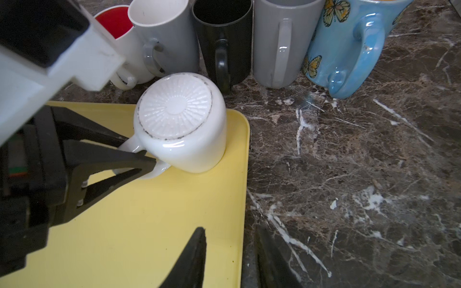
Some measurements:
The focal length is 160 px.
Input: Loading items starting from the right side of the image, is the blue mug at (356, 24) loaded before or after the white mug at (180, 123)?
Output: before
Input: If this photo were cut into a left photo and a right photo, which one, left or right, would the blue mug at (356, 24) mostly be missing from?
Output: left
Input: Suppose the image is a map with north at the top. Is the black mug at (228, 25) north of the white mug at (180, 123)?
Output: yes
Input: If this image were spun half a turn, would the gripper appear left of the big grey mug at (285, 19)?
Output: no
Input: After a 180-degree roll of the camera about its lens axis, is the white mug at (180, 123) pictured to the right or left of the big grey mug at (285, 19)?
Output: right
